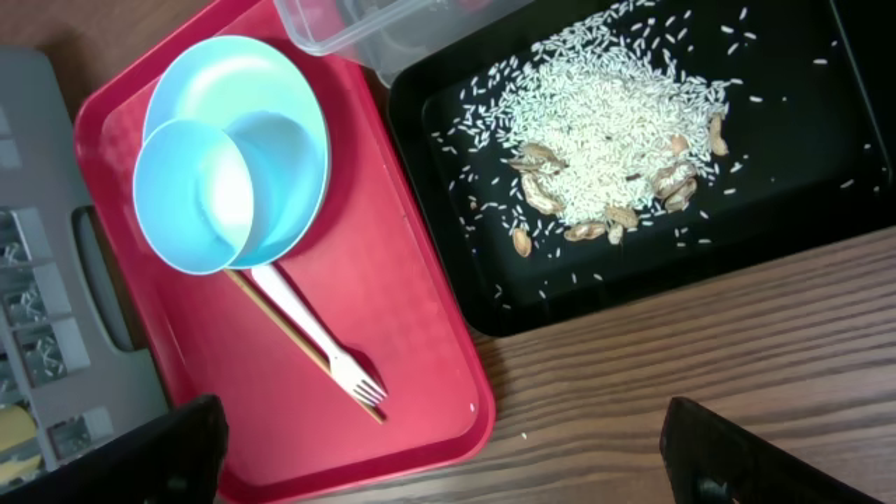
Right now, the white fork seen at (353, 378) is 29.2 cm from the gripper tips.
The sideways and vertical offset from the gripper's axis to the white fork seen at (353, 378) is 7.4 cm left and 17.7 cm down.
